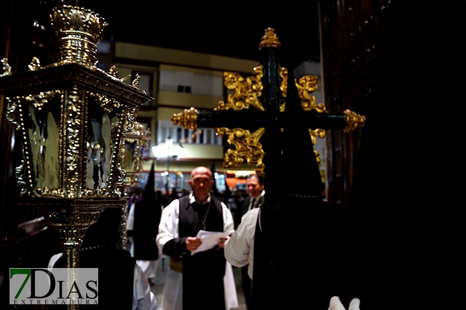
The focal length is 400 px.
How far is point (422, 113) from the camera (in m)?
1.08
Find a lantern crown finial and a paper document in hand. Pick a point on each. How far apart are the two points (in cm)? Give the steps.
Lantern crown finial: at (77, 34), depth ≈ 129.8 cm
Paper document in hand: at (208, 240), depth ≈ 253.4 cm
Difference in the image plane ≈ 98.4 cm
Depth difference = 253.4 - 129.8 = 123.6 cm
Straight-line distance = √(difference in the image plane² + depth difference²) = √(98.4² + 123.6²) = 158.0 cm
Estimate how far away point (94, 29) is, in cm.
133.2
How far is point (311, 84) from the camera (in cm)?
233.8
